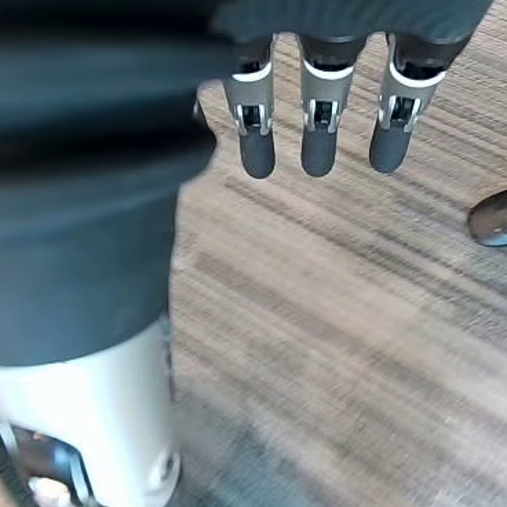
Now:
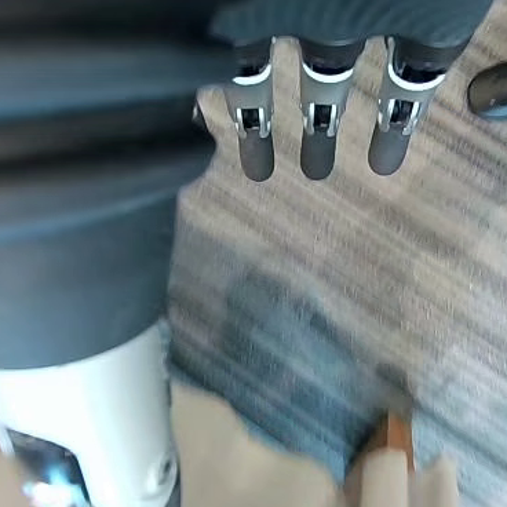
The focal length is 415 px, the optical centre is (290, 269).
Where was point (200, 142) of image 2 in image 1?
on the gripper
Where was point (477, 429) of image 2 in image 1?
out of view
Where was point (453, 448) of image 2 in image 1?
out of view
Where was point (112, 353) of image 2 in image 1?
on the gripper
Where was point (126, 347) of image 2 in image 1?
on the gripper
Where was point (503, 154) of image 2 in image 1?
[459, 278]
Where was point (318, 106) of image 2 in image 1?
on the gripper
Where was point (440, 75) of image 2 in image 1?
on the gripper
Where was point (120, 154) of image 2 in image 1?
on the gripper
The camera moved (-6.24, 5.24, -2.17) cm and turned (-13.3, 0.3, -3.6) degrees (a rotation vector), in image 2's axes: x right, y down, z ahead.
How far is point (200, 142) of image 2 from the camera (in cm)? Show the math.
Match in image 1: it moves with the camera, so can't triangulate
Depth by eye ≈ 6.4 cm
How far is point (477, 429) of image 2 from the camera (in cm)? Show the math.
Match in image 1: out of view, so can't triangulate
Depth by eye ≈ 61.2 cm
